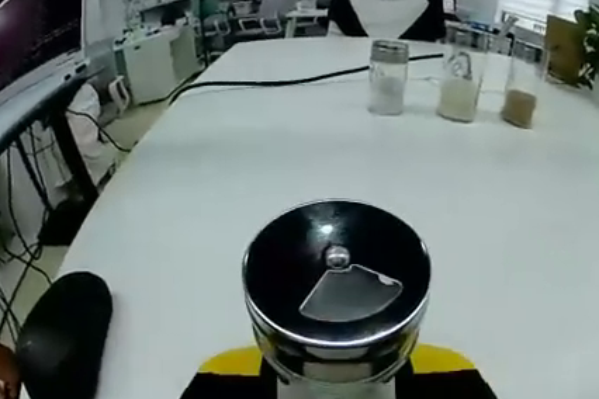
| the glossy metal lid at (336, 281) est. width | 1.8in. |
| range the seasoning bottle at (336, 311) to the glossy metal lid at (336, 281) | 0.3in. |
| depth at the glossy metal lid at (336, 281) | 2.7in. |
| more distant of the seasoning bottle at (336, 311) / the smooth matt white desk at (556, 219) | The smooth matt white desk. |
